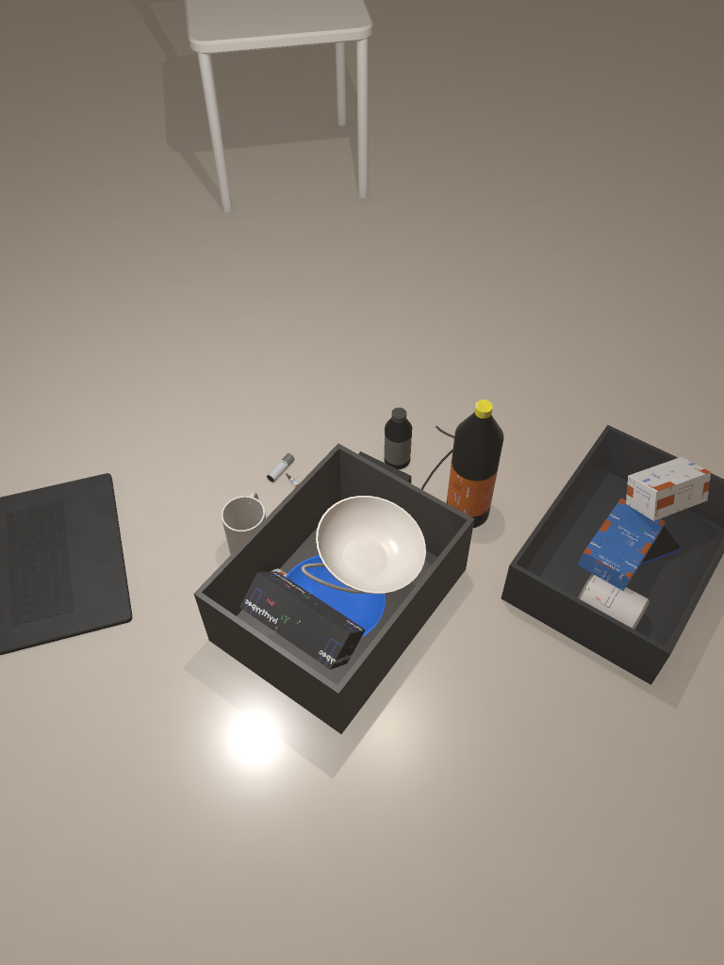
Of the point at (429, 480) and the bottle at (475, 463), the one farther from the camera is the point at (429, 480).
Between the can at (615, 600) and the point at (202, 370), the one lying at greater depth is the point at (202, 370).
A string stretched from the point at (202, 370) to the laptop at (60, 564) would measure 0.57 m.
